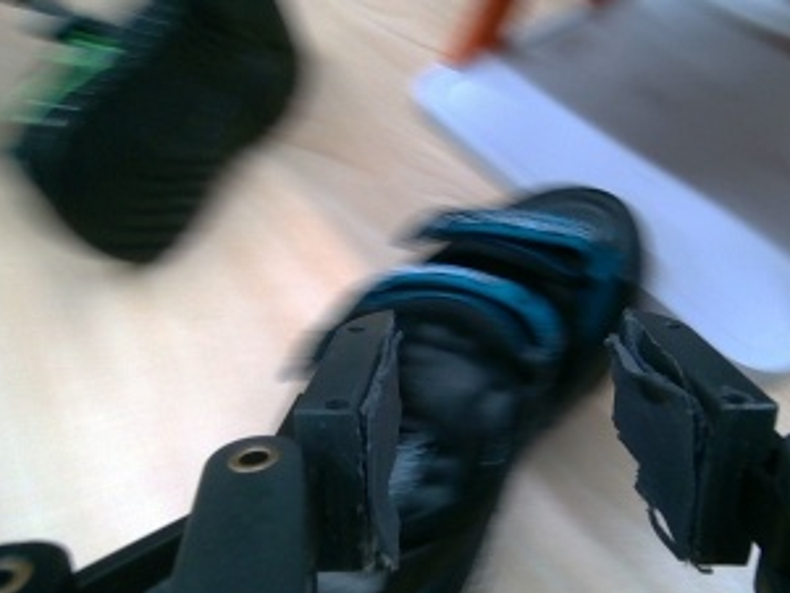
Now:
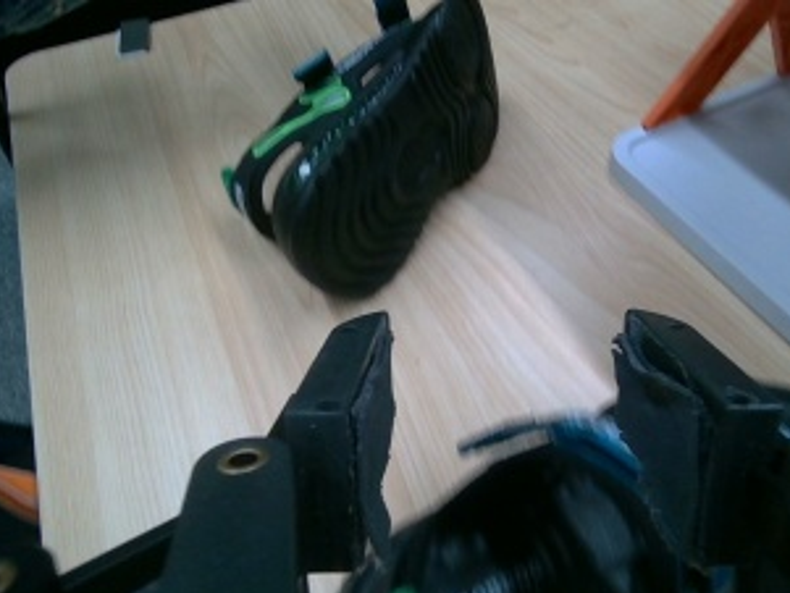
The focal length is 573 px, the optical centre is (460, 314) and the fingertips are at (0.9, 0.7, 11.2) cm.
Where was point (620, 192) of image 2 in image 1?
[426, 133]
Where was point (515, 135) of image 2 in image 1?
[323, 87]
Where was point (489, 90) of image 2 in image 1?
[275, 39]
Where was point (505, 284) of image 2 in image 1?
[300, 233]
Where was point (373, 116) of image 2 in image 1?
[132, 71]
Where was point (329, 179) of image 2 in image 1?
[86, 139]
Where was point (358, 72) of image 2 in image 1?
[137, 29]
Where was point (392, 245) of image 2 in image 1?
[173, 204]
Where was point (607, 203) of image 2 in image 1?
[414, 144]
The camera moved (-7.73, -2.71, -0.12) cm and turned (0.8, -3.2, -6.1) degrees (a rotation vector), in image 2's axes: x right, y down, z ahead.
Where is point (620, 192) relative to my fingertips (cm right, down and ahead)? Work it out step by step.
Same point in image 1: (426, 133)
Lens distortion: small
Without the rotation = (426, 133) rotated by (-0.8, 3.2, 6.1) degrees = (477, 141)
Disparity in x = 477 - 620 = -143 px
Pixels from centre = 477 - 460 = 17 px
Depth = (focal length × move right - pixels from centre × move ahead) / disparity = (573 × (-7.73) - 17 × (-0.12)) / (-143) = (-4429.29 - (-2.04)) / (-143) = -4427.25 / (-143) = 31.0 cm
Right of the camera = (x - centre x) × depth / focal length = (620 - 460) × 31.0 / 573 = 8.7 cm
Down from the camera = (y - centre y) × depth / focal length = (192 - 314) × 31.0 / 573 = -6.6 cm
Offset = (right, down, depth) - fingertips = (8.7, -6.6, 31.0) - (0.9, 0.7, 11.2) = (7.8, -7.3, 19.8) cm
Between the fingers? no
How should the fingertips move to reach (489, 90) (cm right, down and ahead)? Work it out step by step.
Same point in image 1: (275, 39)
Lens distortion: small
Without the rotation = (275, 39) rotated by (-0.8, 3.2, 6.1) degrees = (340, 37)
Disparity in x = 340 - 489 = -149 px
Pixels from centre = 340 - 460 = -120 px
Depth = (focal length × move right - pixels from centre × move ahead) / disparity = (573 × (-7.73) - (-120) × (-0.12)) / (-149) = (-4429.29 - 14.4) / (-149) = -4443.69 / (-149) = 29.8 cm
Right of the camera = (x - centre x) × depth / focal length = (489 - 460) × 29.8 / 573 = 1.5 cm
Down from the camera = (y - centre y) × depth / focal length = (90 - 314) × 29.8 / 573 = -11.6 cm
Offset = (right, down, depth) - fingertips = (1.5, -11.6, 29.8) - (0.9, 0.7, 11.2) = (0.6, -12.3, 18.6) cm
Between the fingers? no
